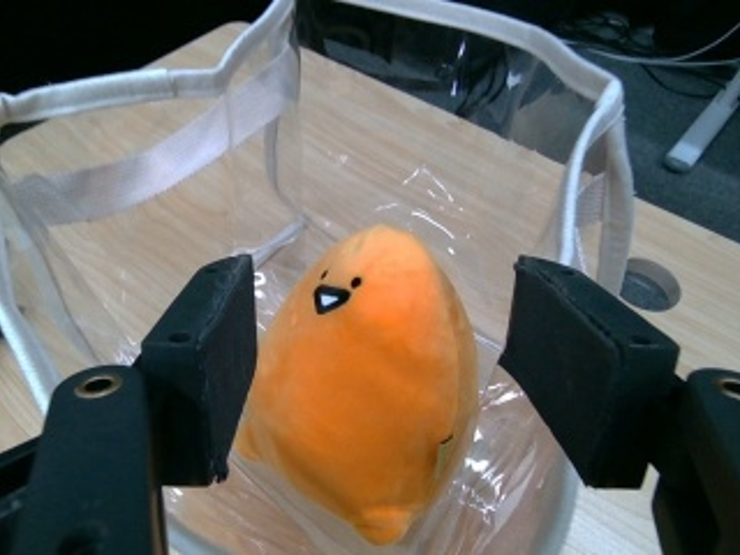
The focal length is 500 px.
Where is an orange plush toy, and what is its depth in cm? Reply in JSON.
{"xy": [361, 408], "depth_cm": 21.1}
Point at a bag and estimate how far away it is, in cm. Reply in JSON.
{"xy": [183, 206], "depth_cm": 43.2}
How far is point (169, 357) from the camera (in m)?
0.07
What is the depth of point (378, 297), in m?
0.22
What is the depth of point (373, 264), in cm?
22.8
